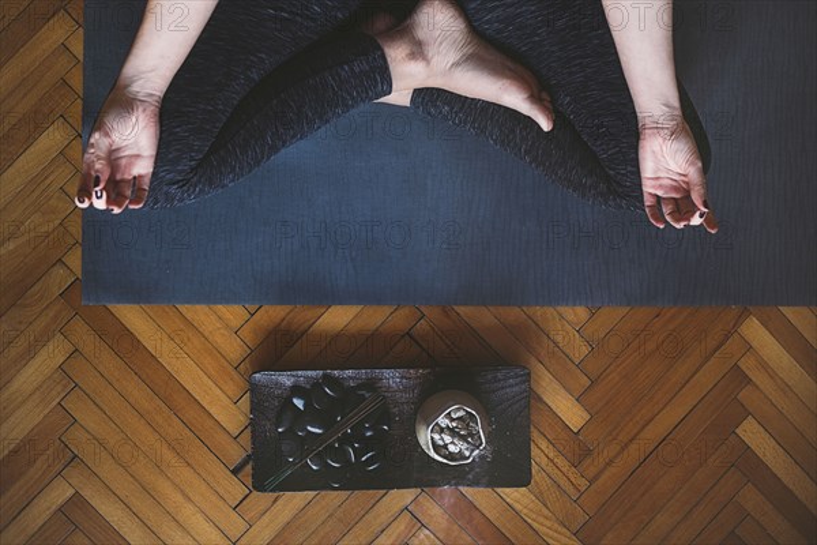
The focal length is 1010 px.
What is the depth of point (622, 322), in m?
1.45
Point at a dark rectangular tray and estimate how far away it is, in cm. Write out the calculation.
Location: (402, 435)
Edge pixels: (252, 429), (527, 427)
Apparent size = √((527 - 252)² + (429 - 427)²) = 275 px
True size ≈ 37.4 cm
Distance = focal length × true size / apparent size = 1010 × 37.4 / 275 = 137.4 cm
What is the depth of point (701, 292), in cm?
135.1
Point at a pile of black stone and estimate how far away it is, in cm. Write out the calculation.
Location: (323, 417)
Edge pixels: (282, 403), (383, 454)
Apparent size = √((383 - 282)² + (454 - 403)²) = 113 px
True size ≈ 15.1 cm
Distance = focal length × true size / apparent size = 1010 × 15.1 / 113 = 135.0 cm
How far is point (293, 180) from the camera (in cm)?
132.5
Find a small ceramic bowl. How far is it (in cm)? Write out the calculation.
Location: (445, 421)
Edge pixels: (443, 391), (459, 463)
Apparent size = √((459 - 443)² + (463 - 391)²) = 74 px
True size ≈ 9.6 cm
Distance = focal length × true size / apparent size = 1010 × 9.6 / 74 = 131.0 cm
